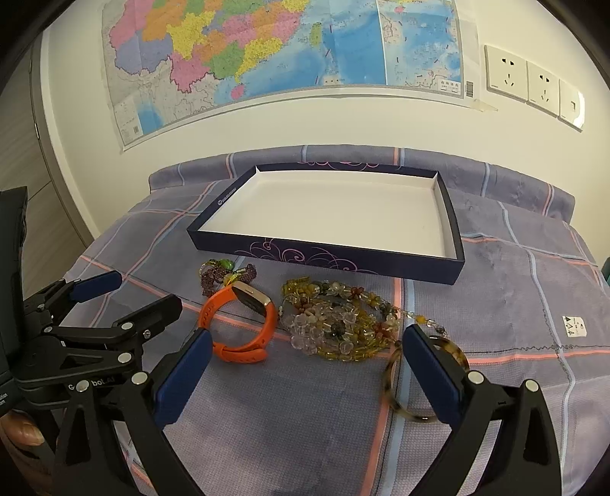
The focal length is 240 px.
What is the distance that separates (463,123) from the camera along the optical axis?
273 millimetres

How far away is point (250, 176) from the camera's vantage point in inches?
14.41

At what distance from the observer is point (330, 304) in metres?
0.17

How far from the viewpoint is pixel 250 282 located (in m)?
0.22

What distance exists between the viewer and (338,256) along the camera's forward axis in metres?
0.20

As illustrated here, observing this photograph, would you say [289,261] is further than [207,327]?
Yes

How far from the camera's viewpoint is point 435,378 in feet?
0.23

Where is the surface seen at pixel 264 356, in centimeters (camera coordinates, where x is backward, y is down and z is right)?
(-15.6, 6.6, -3.0)

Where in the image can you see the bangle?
[415, 382]

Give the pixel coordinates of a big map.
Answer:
(286,50)

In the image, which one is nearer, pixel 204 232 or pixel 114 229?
pixel 204 232

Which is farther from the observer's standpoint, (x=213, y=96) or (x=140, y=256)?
(x=213, y=96)

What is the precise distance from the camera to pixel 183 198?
1.315ft

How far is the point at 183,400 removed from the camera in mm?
69

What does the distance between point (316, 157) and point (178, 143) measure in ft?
1.21

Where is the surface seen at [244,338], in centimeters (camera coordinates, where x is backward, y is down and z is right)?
(-17.8, 6.0, -4.9)

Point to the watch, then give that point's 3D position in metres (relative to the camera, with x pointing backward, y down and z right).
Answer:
(244,324), at (-0.187, 0.050, -0.052)

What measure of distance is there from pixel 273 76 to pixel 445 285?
0.43m

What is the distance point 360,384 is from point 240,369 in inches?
3.44

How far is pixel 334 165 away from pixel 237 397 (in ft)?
1.06
